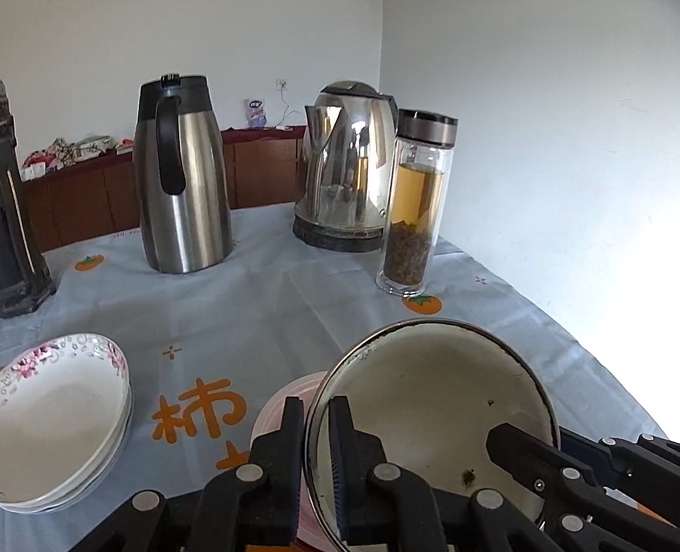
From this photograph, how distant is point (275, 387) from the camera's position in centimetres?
26.6

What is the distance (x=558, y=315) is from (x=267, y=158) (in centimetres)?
190.7

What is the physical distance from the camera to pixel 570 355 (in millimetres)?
336

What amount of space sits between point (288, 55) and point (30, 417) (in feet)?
8.410

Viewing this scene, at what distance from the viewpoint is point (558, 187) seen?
1.325m

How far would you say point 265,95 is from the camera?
84.49 inches

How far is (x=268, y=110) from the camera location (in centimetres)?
221.0

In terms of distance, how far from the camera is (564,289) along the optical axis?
139.1cm

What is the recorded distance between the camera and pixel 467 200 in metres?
1.935

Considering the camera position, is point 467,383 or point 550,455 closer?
point 550,455

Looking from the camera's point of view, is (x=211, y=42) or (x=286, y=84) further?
(x=286, y=84)

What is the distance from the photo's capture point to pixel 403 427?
13.3 cm

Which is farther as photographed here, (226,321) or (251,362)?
(226,321)

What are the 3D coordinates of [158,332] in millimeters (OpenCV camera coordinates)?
(-189, 55, 310)

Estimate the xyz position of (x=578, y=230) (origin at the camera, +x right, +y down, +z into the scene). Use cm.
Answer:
(111.0, -25.1, 126.9)

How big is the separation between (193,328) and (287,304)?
0.108 meters

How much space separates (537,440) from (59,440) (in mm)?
321

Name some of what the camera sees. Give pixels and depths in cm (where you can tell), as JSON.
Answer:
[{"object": "kettle", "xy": [347, 162], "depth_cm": 45.9}, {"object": "tablecloth", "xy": [210, 315], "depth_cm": 34.1}, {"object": "glass tea bottle", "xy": [415, 201]}, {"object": "steel jug", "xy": [180, 173], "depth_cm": 31.8}, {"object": "white enamel bowl", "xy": [434, 408], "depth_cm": 13.7}]
